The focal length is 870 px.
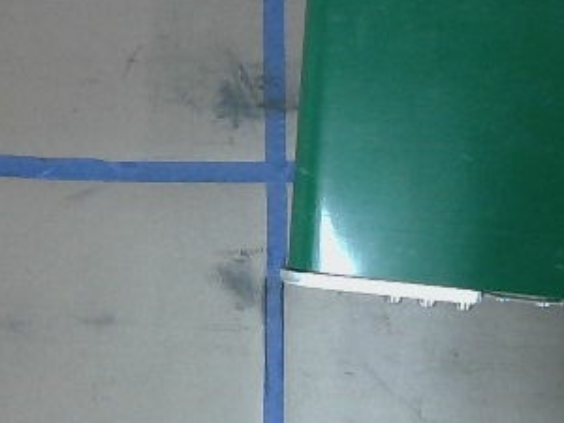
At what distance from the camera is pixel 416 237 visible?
338 mm

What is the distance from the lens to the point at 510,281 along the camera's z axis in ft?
1.079

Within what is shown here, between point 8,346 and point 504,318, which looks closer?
point 504,318

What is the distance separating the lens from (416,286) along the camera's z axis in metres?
0.338

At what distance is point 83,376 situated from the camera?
45.4 cm

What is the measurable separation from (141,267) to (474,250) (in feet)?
0.596

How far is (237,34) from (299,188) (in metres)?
0.107

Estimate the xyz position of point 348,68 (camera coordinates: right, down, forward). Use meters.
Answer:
(0.026, -0.055, 0.344)

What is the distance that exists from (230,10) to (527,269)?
192 millimetres

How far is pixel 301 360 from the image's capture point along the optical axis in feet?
1.401

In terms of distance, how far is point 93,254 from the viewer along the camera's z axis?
0.449 metres

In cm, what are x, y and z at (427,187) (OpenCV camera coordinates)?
(5.7, -1.0, 33.8)

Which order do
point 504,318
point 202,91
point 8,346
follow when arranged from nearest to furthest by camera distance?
point 504,318 → point 202,91 → point 8,346

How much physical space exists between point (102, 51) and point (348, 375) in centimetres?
19.6

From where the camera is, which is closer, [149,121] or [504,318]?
[504,318]

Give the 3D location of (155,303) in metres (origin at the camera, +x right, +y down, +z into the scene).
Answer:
(-0.063, 0.046, 0.443)

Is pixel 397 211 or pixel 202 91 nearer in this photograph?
pixel 397 211

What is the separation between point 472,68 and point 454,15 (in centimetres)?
2.1

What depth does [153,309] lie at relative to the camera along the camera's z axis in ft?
1.455

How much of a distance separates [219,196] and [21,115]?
106 mm

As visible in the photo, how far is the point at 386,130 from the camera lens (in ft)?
1.120

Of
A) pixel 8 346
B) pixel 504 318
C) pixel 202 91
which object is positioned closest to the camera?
pixel 504 318

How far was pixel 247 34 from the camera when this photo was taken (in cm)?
42.4
